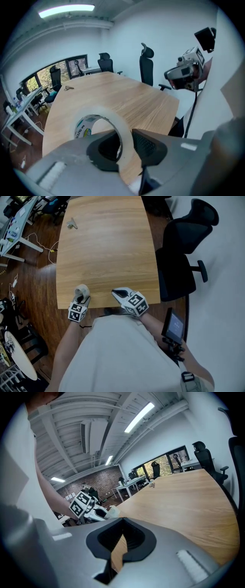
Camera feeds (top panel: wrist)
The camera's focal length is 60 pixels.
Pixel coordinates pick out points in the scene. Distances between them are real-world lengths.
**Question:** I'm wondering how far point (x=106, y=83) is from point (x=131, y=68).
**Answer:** 1.195 m

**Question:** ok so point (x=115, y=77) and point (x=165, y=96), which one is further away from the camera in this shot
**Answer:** point (x=115, y=77)

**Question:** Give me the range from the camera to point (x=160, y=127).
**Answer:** 0.190 m

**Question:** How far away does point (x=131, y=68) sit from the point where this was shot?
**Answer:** 1.445 m

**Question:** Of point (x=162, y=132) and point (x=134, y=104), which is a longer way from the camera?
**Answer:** point (x=134, y=104)

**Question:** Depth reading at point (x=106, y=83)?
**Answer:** 0.523 m

